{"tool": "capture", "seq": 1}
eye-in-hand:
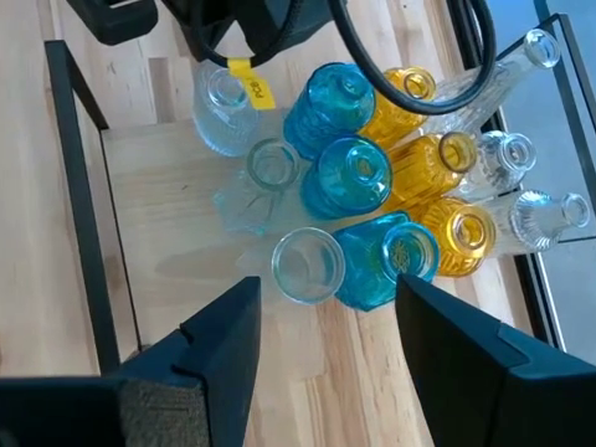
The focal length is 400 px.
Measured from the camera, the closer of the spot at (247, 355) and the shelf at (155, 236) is the spot at (247, 355).
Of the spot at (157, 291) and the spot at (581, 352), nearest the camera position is the spot at (157, 291).
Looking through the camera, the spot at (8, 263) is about 36.3 cm away.
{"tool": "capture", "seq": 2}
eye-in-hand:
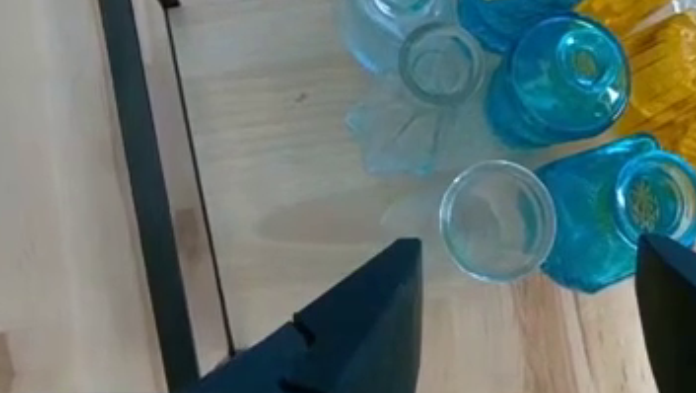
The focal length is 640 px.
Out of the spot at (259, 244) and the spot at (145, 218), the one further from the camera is the spot at (259, 244).
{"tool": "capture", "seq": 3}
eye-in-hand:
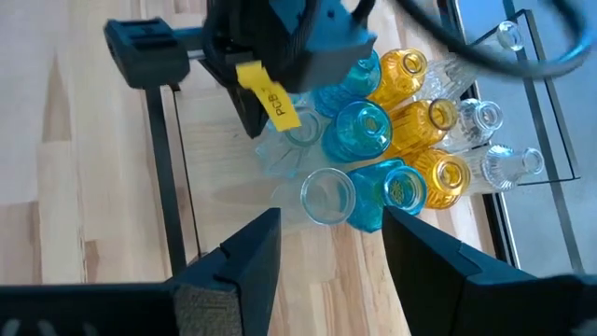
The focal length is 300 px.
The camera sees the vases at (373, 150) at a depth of 32.3 cm.
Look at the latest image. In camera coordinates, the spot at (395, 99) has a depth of 36.2 cm.
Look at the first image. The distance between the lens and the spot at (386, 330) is 45.7 cm.
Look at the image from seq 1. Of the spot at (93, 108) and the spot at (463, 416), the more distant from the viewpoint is the spot at (93, 108).
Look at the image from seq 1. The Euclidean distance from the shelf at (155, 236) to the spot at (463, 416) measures 33.0 cm.
